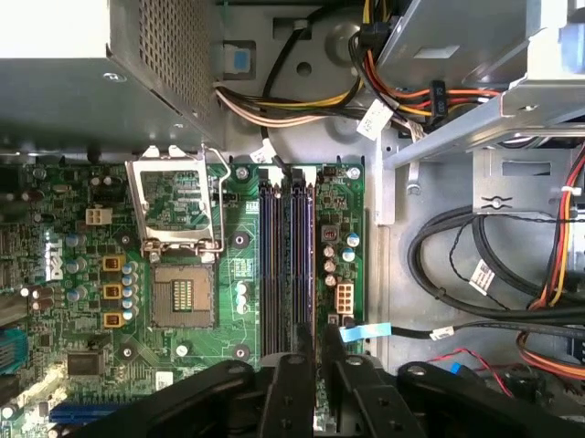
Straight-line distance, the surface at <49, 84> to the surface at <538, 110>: 15cm.
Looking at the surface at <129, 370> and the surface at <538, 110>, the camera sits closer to the surface at <538, 110>.
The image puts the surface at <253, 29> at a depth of 24cm.
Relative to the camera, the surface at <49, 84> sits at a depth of 11cm.
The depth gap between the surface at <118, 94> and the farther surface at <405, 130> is 11cm.
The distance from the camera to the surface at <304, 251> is 23cm.
